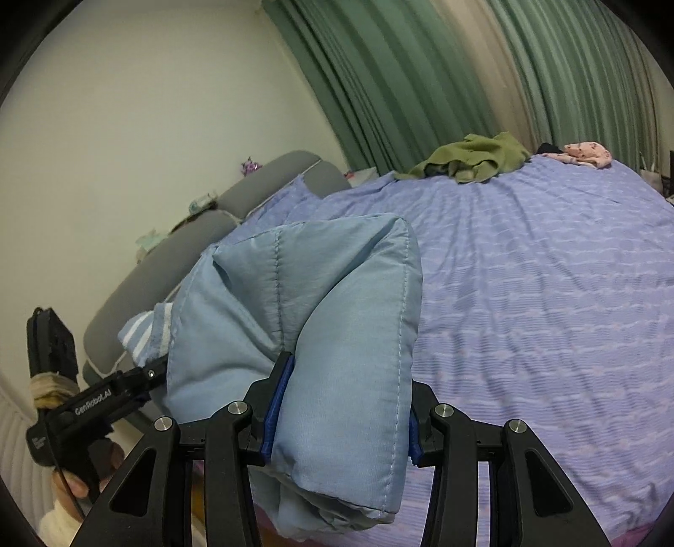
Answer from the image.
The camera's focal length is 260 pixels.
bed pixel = <527, 295>
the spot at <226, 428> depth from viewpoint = 2.6 in.
